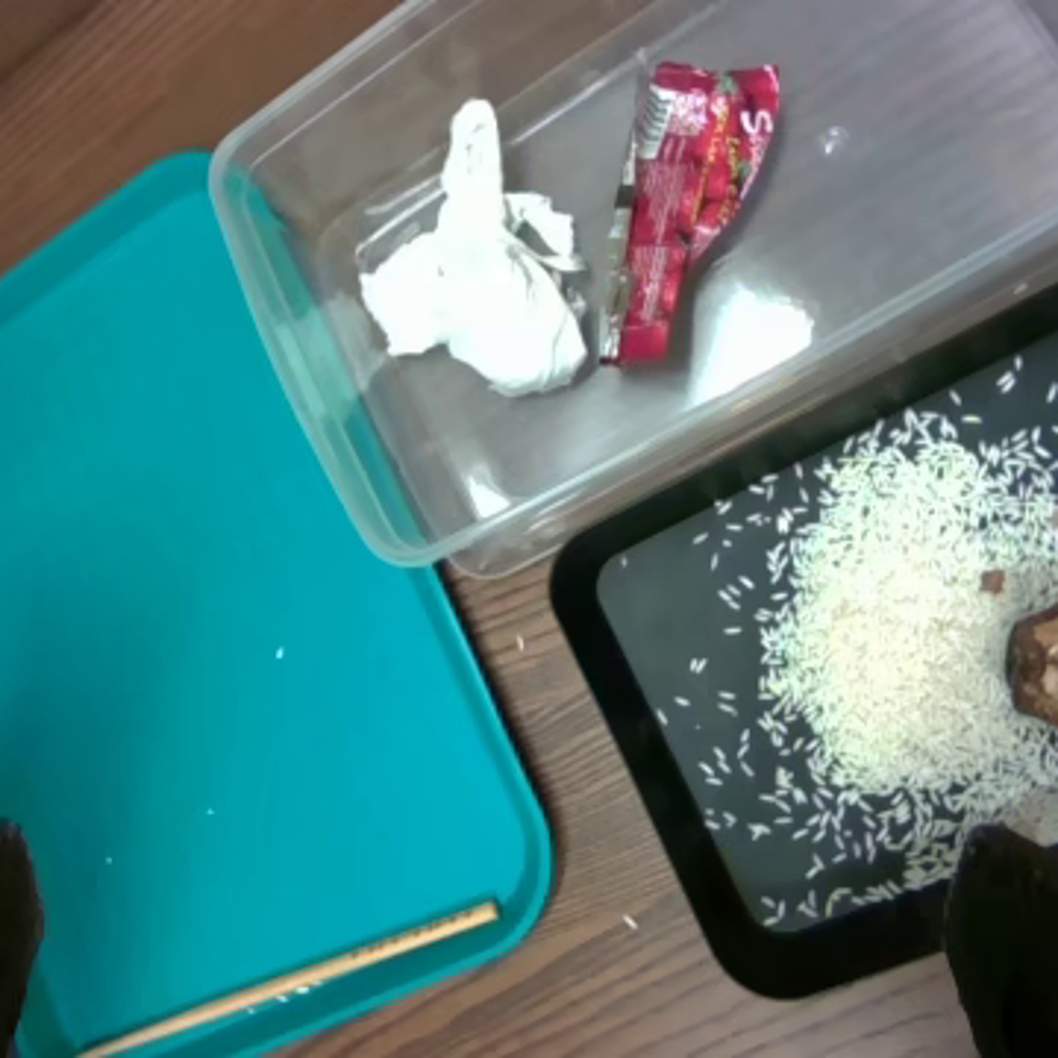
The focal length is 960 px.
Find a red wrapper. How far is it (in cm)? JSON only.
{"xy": [709, 113], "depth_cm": 37.9}
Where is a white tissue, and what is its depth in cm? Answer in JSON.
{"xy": [459, 292], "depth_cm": 39.4}
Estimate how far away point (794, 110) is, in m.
0.389
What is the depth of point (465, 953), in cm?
40.4
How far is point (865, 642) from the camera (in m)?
0.369
